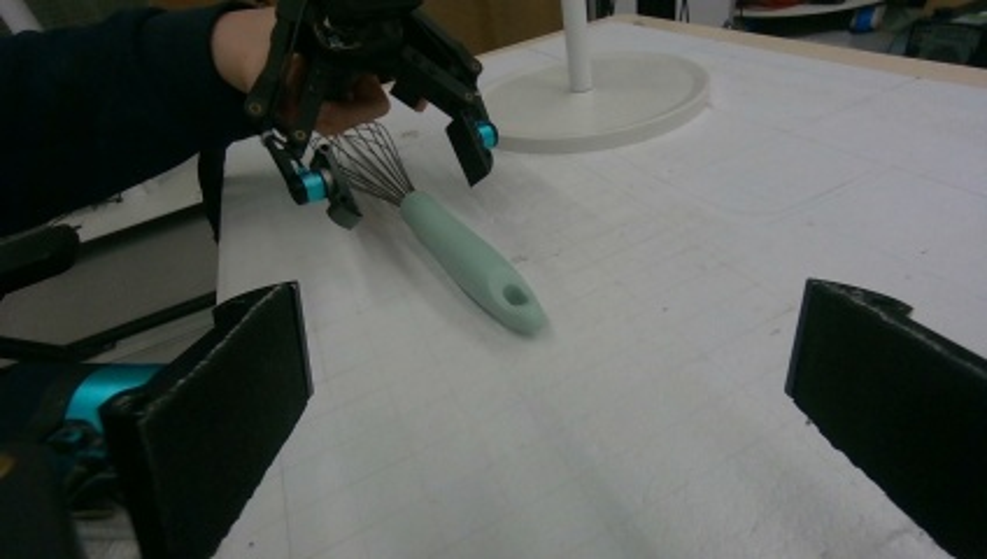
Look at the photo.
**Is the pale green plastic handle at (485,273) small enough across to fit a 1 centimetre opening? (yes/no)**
no

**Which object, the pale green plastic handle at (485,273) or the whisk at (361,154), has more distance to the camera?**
Looks like the whisk.

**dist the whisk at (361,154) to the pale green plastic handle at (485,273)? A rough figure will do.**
Around 25 centimetres, point to point.

